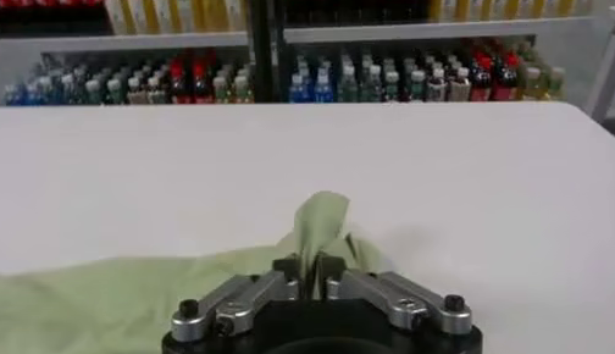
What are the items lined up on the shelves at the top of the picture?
Bottles of drinks

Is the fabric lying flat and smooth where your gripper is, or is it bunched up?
It is bunched up between the gripper's fingers.

What's the difference between how far the surface at (x=432, y=61) is and how far the surface at (x=572, y=18) is from the camera (inches)?
7.7 in

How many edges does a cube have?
12 edges

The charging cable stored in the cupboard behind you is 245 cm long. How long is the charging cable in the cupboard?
245 cm

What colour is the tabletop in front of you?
The tabletop is white.

Is the surface at (x=358, y=67) at less than 40 in from the camera? Reply YES or NO.
NO

Work out how far the shirt seen at (x=76, y=315) is from the camera's viewpoint. Use inches.
11.0 in

